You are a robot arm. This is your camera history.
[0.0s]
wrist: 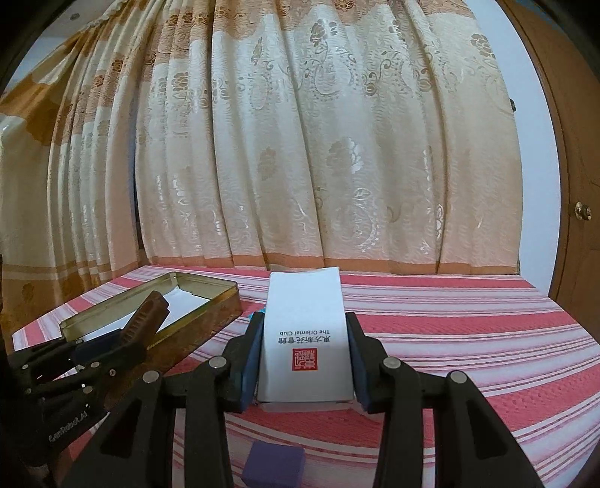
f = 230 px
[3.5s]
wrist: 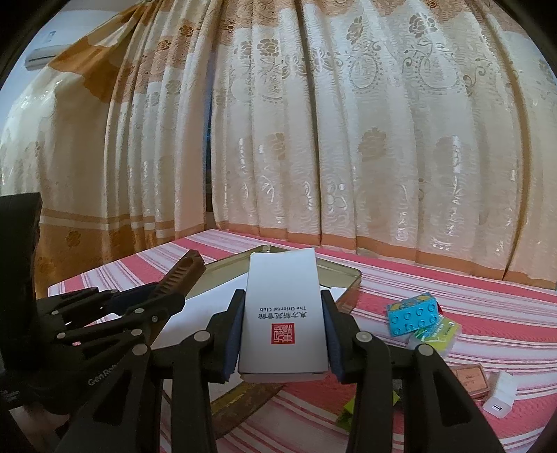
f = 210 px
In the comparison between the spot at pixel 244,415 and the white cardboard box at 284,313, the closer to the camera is the white cardboard box at 284,313.
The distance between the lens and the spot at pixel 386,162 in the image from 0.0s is 0.440 m.
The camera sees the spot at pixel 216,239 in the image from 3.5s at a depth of 0.615 m.
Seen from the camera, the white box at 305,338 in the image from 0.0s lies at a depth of 0.101 m.
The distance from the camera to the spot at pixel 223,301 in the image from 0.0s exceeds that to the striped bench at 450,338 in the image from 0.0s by 0.071 m.
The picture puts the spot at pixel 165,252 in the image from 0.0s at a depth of 0.657 m.
